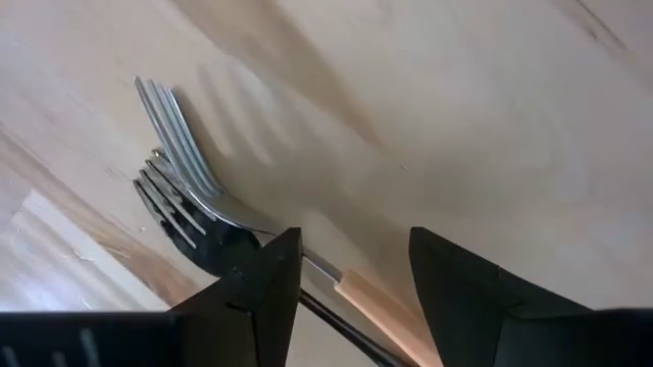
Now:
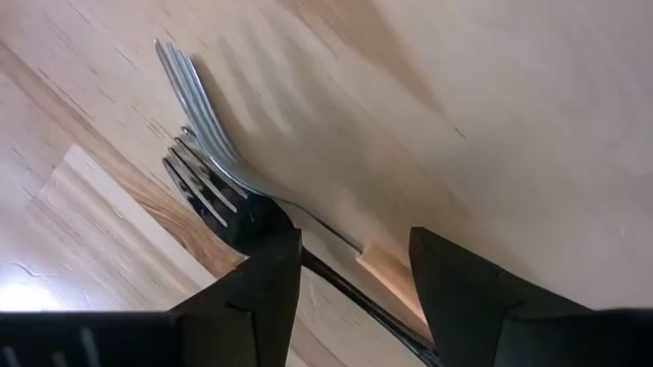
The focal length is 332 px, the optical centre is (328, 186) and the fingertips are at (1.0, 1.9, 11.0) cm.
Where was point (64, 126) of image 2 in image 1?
[23, 173]
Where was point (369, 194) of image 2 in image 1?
[343, 222]
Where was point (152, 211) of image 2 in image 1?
[114, 251]
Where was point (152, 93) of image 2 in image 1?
[110, 138]
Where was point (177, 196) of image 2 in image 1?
[137, 236]
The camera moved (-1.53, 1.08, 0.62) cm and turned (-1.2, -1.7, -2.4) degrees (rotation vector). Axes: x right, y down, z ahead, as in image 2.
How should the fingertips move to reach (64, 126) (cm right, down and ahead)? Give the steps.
Match in image 1: (23, 173)
Lens distortion: small
Corrected for the turn = (23, 173) rotated by (1.2, 1.7, 2.4) degrees = (41, 154)
Shift in y = 154 − 126 = 28 px
Pixels from centre = 154 − 186 = -32 px
Depth = (focal length × move down − pixels from centre × move ahead) ÷ shift = (332 × 1.08 − (-32) × 0.62) ÷ 28 = (358.56 − (-19.84)) ÷ 28 = 378.4 ÷ 28 = 13.5 cm
Right of the camera ≈ -10.9 cm
Down from the camera ≈ -2.4 cm
Offset = (right, down, depth) − fingertips = (-10.9, -2.4, 13.5) − (1.0, 1.9, 11.0) = (-11.9, -4.3, 2.5) cm
Between the fingers? no
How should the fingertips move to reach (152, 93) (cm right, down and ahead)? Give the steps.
Match in image 1: (110, 138)
Lens distortion: small
Corrected for the turn = (110, 138) rotated by (1.2, 1.7, 2.4) degrees = (125, 123)
Shift in y = 123 − 93 = 30 px
Pixels from centre = 123 − 186 = -63 px
Depth = (focal length × move down − pixels from centre × move ahead) ÷ shift = (332 × 1.08 − (-63) × 0.62) ÷ 30 = (358.56 − (-39.06)) ÷ 30 = 397.62 ÷ 30 = 13.3 cm
Right of the camera = (x − centre x) × depth ÷ focal length = (152 − 328) × 13.3 ÷ 332 = -7.1 cm
Down from the camera = (y − centre y) × depth ÷ focal length = (93 − 186) × 13.3 ÷ 332 = -3.7 cm
Offset = (right, down, depth) − fingertips = (-7.1, -3.7, 13.3) − (1.0, 1.9, 11.0) = (-8.1, -5.6, 2.3) cm
Between the fingers? no
